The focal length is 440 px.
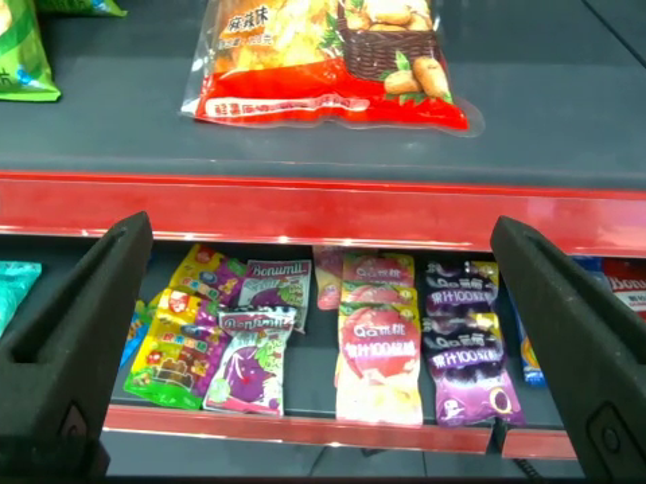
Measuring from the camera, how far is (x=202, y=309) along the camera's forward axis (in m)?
0.648

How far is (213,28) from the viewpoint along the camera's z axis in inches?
11.60

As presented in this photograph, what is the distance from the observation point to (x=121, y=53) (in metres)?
0.360

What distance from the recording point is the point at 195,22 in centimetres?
40.2

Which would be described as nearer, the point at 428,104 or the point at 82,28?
the point at 428,104

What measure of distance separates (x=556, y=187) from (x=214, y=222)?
204 mm

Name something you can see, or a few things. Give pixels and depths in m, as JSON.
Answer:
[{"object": "red rail", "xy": [292, 202], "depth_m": 0.264}, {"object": "red snack bag", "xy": [325, 61], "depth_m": 0.276}]

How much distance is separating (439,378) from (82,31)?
57.5 centimetres

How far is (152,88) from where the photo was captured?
1.056ft

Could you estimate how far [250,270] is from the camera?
0.711m

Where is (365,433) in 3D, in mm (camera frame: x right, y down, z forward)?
(55, 254, 585)

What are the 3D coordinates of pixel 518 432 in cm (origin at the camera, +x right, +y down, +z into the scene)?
(25.3, 24.8, 58.8)

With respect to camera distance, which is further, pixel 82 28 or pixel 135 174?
pixel 82 28

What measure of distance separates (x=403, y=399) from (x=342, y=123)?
0.423 metres

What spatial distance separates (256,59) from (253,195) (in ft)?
0.296

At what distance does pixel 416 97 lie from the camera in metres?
0.291

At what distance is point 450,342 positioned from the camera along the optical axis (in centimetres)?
64.3

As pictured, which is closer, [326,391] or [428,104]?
[428,104]
